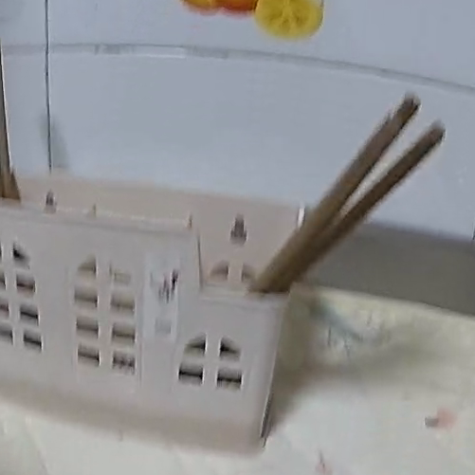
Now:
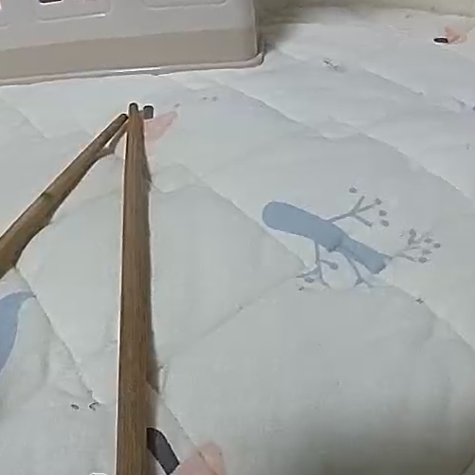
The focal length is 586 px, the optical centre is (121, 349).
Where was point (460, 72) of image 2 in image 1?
out of view
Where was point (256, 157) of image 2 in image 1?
out of view
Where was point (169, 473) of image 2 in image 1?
out of view
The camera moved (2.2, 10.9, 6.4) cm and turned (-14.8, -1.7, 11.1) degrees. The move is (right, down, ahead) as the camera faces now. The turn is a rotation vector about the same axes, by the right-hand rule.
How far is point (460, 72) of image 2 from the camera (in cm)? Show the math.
In image 1: out of view, so can't triangulate
Depth ≈ 25.8 cm
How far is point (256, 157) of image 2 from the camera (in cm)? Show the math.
In image 1: out of view, so can't triangulate
Depth ≈ 21.8 cm
